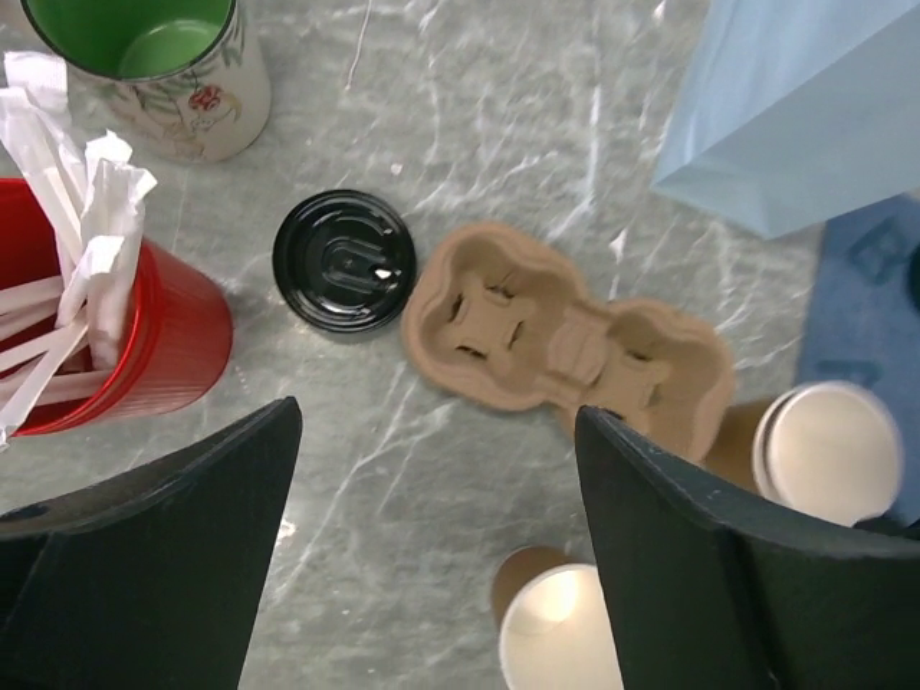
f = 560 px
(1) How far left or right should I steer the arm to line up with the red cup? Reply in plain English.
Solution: Roughly 134 mm to the left.
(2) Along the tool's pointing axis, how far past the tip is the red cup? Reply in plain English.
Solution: About 100 mm along the axis.
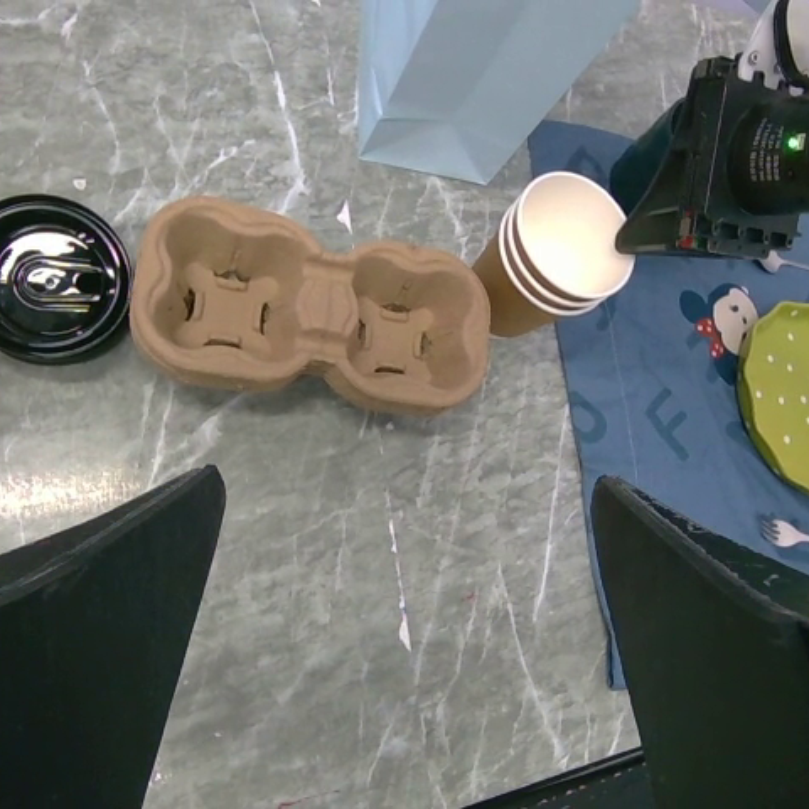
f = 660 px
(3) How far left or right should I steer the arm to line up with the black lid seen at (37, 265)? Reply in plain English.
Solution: Roughly 219 mm to the left.
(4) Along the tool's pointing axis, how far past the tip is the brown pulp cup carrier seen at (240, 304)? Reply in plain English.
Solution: About 234 mm along the axis.
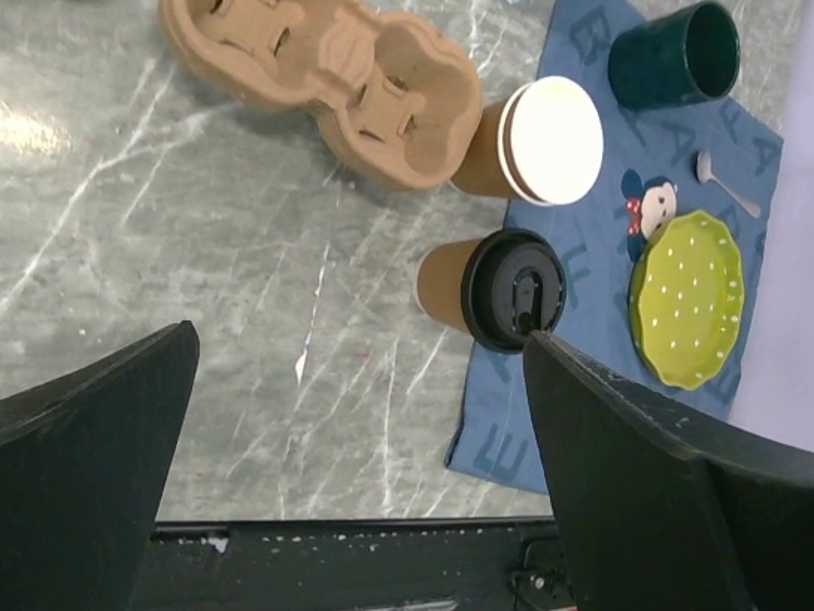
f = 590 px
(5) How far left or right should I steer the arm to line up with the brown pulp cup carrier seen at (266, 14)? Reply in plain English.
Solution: Roughly 72 mm to the left.
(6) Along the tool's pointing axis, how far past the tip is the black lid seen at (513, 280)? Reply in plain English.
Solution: About 167 mm along the axis.
